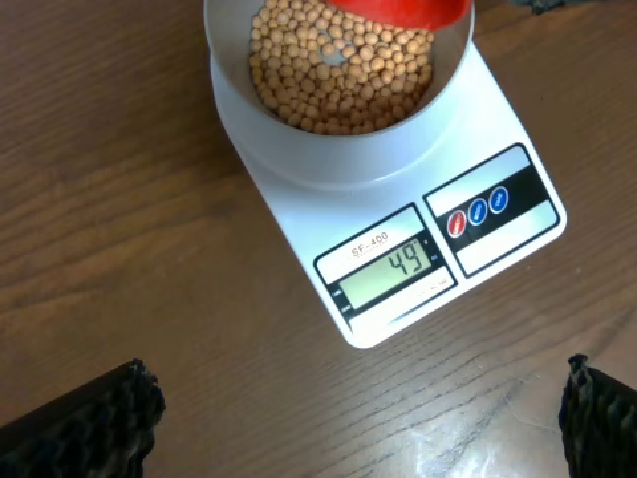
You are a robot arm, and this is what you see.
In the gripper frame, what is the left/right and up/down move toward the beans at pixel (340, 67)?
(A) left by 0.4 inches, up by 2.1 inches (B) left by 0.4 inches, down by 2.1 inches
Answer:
(A)
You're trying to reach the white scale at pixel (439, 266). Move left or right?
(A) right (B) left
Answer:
(A)
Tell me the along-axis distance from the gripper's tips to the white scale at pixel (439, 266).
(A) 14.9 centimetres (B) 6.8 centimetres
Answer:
(A)
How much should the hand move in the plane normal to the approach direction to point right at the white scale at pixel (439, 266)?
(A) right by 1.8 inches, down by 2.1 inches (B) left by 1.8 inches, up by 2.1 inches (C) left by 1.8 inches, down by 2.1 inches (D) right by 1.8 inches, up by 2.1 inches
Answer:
(A)
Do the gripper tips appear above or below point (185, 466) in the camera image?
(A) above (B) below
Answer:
(A)
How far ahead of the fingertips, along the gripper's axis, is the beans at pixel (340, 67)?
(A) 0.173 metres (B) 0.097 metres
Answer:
(A)
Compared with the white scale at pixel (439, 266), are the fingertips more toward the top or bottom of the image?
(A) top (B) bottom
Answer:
(B)
